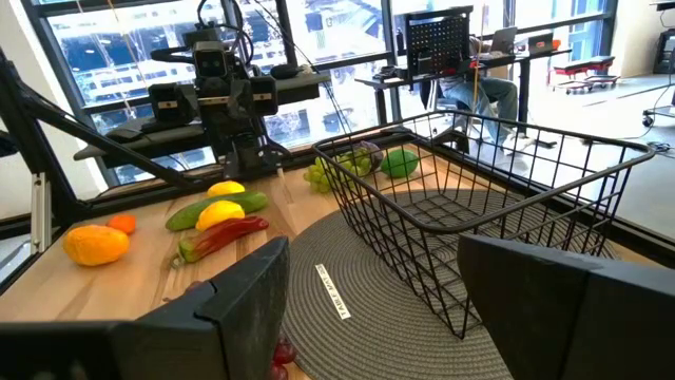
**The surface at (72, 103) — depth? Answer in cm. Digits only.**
245.1

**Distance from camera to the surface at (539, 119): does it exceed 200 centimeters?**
Yep.

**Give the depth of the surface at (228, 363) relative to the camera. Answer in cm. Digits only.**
6.2

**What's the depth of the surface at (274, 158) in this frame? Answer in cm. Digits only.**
73.5

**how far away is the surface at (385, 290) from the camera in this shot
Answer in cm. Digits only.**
35.7

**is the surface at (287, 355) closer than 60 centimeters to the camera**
Yep.

